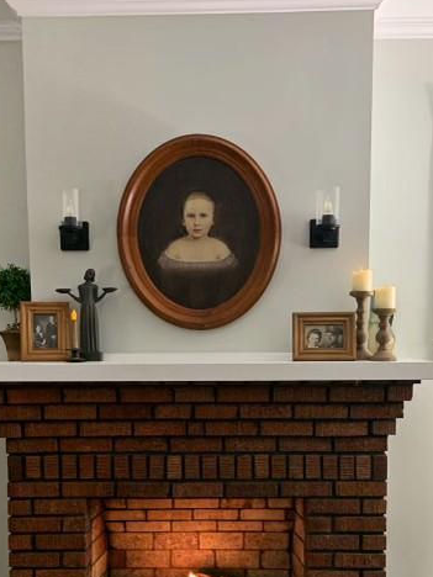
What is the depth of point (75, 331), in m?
2.602
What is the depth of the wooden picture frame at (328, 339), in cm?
250.0
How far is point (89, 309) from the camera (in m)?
2.559
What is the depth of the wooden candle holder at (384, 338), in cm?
252.3
